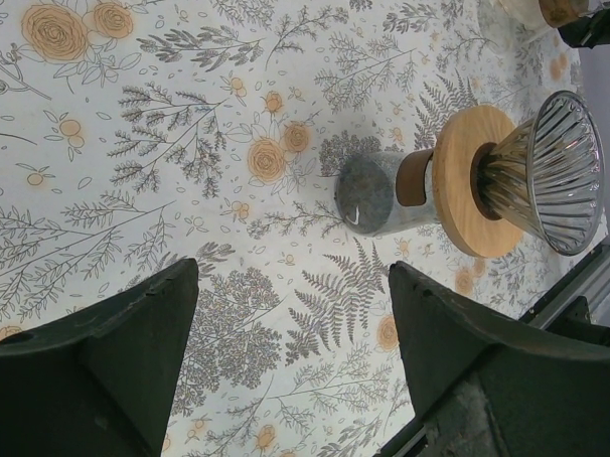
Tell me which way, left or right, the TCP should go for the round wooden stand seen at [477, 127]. right
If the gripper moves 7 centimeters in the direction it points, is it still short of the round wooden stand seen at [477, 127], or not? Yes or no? yes
